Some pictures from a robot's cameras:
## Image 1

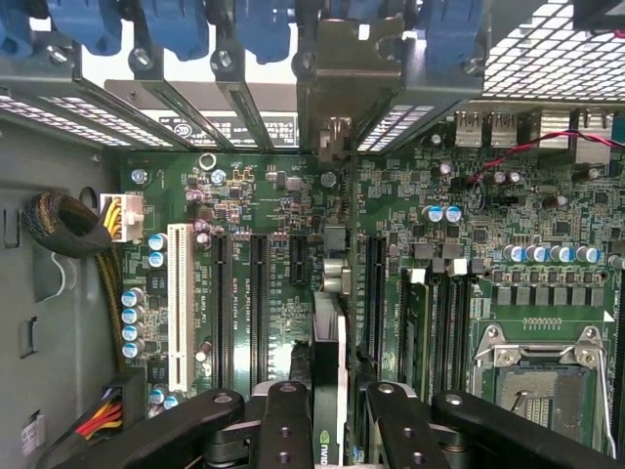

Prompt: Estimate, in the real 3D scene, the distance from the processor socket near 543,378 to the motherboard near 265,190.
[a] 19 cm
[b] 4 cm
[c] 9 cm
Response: a

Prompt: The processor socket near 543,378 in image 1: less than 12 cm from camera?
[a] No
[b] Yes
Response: a

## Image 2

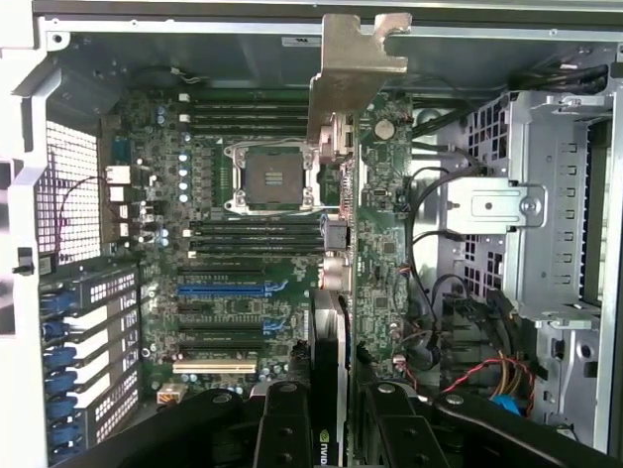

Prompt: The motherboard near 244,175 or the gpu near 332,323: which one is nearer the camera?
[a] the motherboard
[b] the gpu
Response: b

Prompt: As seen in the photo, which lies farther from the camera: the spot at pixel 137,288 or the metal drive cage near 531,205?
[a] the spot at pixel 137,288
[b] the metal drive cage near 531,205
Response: a

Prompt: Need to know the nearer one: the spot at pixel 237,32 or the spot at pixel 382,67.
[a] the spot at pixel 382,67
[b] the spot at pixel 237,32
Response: a

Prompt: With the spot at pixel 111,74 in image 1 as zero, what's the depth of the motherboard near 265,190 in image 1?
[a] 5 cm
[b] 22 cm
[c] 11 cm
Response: c

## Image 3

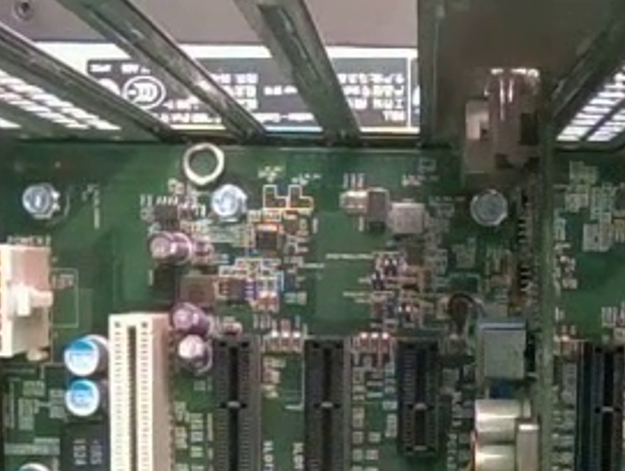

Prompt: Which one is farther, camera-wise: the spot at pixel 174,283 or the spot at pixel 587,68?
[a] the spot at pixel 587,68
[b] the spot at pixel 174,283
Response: b

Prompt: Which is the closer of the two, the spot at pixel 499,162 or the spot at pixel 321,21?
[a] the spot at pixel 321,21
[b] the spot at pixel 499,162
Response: a

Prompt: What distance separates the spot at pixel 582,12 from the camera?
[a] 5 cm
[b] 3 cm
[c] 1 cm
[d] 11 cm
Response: d

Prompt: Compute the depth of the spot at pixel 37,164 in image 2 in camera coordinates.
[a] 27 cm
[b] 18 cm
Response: a

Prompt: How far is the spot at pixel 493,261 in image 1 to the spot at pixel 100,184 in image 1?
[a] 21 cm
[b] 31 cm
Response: a

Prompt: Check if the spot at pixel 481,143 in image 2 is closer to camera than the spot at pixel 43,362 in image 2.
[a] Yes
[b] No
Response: b

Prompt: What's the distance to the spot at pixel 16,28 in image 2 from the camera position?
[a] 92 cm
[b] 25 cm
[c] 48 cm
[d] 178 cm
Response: b

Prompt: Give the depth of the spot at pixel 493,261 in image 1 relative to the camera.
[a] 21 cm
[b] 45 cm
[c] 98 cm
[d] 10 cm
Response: a

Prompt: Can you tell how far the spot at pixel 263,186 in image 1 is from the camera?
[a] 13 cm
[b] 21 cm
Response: b

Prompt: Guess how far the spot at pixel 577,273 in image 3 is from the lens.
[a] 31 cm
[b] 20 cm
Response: b

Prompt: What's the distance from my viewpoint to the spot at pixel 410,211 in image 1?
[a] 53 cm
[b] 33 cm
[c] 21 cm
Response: c

